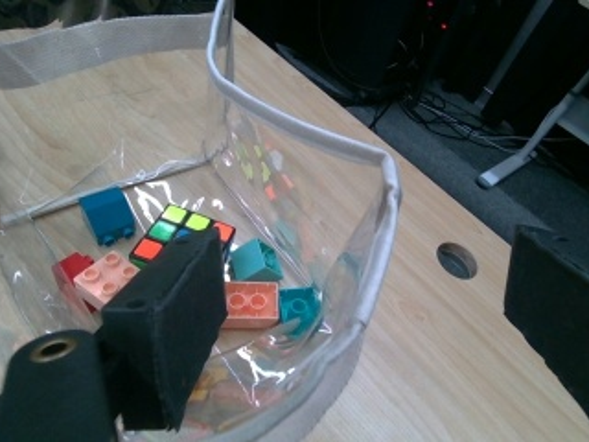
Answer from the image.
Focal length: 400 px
Of the two, pixel (262,371) and pixel (523,315), the farther is pixel (262,371).
The direct distance between pixel (505,352) and pixel (262,371) works out to 9.2 inches.
In the real scene, pixel (164,104) and pixel (446,126) are separated by 65.2 inches, point to point.
Pixel (164,104) has a depth from the camera of 18.9 inches.
The depth at pixel (153,190) is 15.5 inches.
Of pixel (473,157) and pixel (505,352), the one in front from the camera's view is pixel (505,352).
Measured from the camera, pixel (446,126) is 72.9 inches away.
As the crow flies, pixel (473,157) to pixel (153,190) is 65.5 inches.
